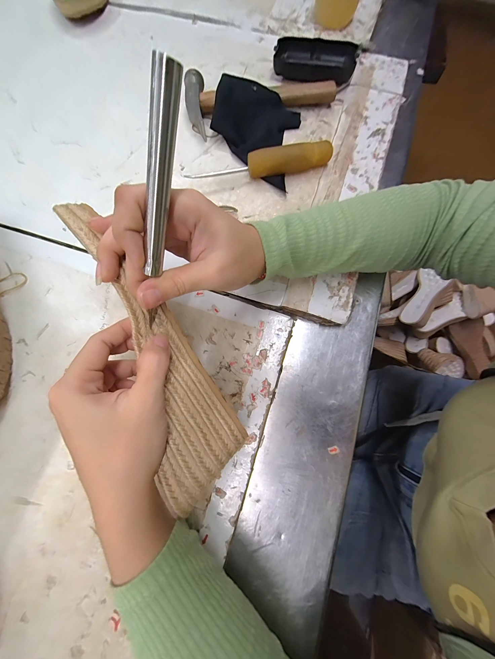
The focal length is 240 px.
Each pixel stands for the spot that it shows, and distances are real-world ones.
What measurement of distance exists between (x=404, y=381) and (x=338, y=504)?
240mm

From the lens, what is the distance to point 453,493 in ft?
0.644

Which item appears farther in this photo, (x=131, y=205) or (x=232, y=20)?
(x=232, y=20)

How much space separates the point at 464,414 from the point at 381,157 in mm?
320

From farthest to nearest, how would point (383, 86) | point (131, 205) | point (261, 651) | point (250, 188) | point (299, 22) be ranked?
point (299, 22), point (383, 86), point (250, 188), point (261, 651), point (131, 205)

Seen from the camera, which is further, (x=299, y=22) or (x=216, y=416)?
(x=299, y=22)

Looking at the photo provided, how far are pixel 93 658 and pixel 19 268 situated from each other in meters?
0.369

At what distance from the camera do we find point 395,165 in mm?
328

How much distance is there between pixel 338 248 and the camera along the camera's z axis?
21.2 centimetres

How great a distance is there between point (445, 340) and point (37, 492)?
99.0 cm

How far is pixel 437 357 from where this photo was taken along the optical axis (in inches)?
25.60

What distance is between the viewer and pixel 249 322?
0.257m

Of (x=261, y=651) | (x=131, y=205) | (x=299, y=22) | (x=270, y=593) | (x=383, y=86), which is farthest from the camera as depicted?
(x=299, y=22)

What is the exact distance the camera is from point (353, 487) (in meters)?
0.331

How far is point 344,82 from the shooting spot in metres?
0.327

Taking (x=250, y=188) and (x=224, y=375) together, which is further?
(x=250, y=188)

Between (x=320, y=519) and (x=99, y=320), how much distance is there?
0.979ft

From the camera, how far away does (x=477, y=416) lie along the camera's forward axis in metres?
0.197

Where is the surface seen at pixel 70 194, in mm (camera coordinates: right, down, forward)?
(-225, -171, 299)

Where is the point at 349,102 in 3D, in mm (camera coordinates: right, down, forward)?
(142, -315, 328)

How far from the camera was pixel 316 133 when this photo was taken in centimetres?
31.9

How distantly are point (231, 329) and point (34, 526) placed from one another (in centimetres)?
24.4

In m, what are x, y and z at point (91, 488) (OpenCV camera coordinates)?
(-0.093, 0.095, 0.141)
